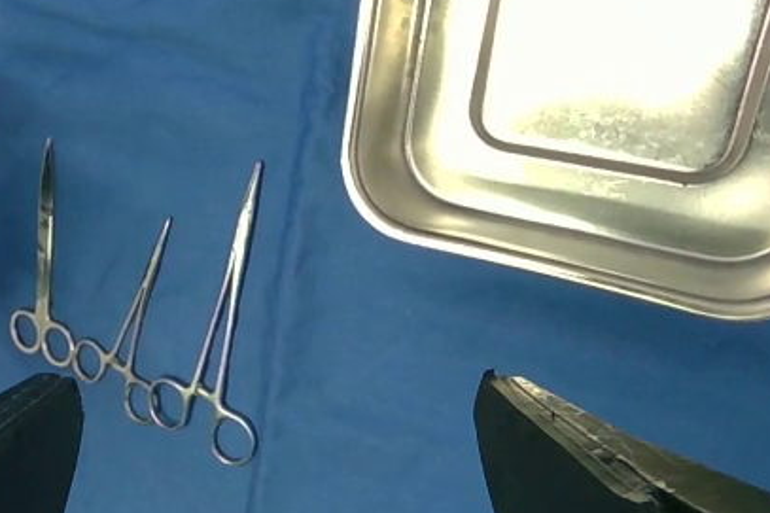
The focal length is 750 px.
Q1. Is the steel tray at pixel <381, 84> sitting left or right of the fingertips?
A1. right

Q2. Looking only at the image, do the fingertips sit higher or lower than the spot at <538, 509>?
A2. higher

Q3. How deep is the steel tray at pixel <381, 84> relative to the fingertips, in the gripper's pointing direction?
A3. 153 mm

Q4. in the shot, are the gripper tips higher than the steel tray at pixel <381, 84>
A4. no

